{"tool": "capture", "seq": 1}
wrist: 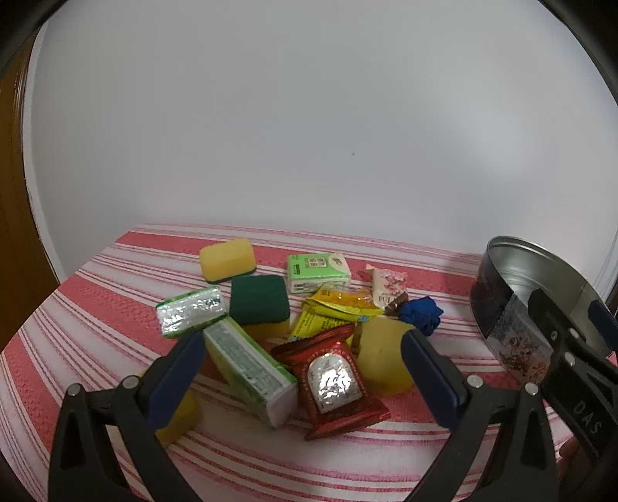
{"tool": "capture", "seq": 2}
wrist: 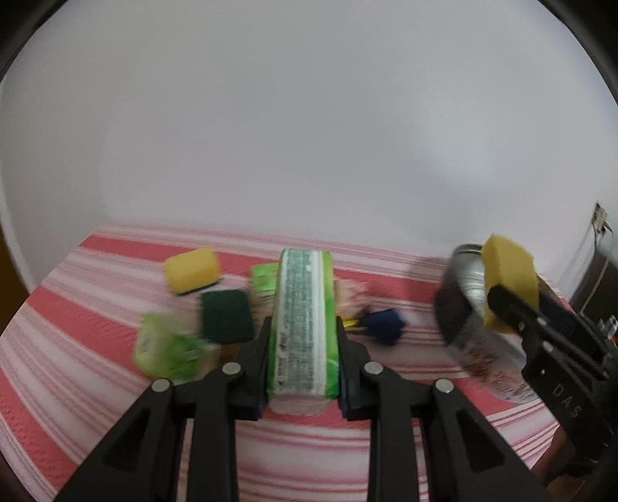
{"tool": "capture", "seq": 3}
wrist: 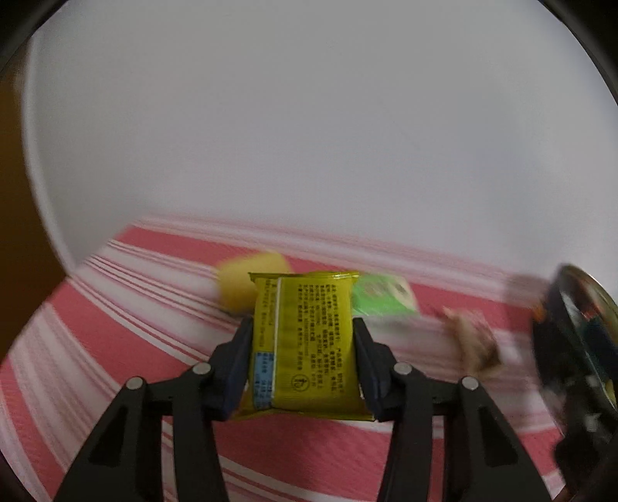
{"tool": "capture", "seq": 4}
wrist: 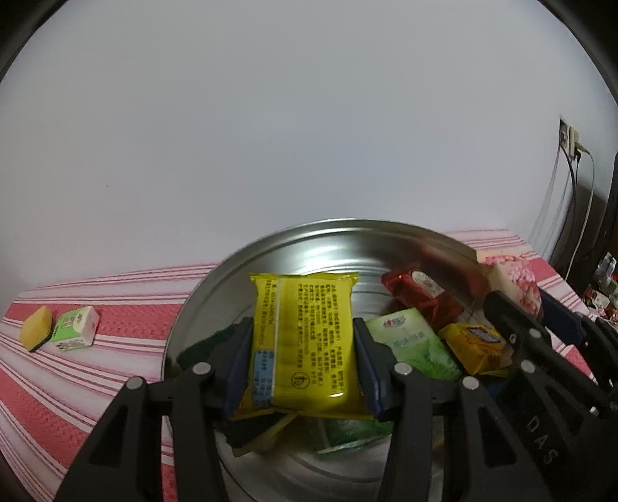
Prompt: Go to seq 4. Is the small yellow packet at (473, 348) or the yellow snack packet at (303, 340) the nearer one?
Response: the yellow snack packet

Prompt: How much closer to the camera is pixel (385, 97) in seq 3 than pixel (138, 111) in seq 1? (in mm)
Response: 132 mm

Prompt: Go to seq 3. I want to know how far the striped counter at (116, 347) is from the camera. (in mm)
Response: 154 mm

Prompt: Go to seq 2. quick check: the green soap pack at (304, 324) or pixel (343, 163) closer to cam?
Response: the green soap pack at (304, 324)

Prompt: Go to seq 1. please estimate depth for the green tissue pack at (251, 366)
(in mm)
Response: 130 mm

